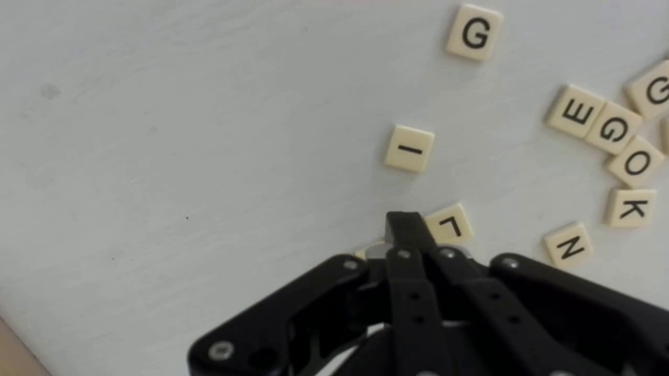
The distance between the camera and the spot at [532, 278] comes out to 113 mm.
Between the spot at [150, 243] and the spot at [545, 120], the distance is 194 mm.
Going straight from the spot at [531, 124] to the spot at [505, 344] covers 120 mm.
In camera coordinates, the spot at [185, 20] has a depth of 156 mm.
The distance from the spot at [185, 20] to the spot at [532, 278] is 158 mm.
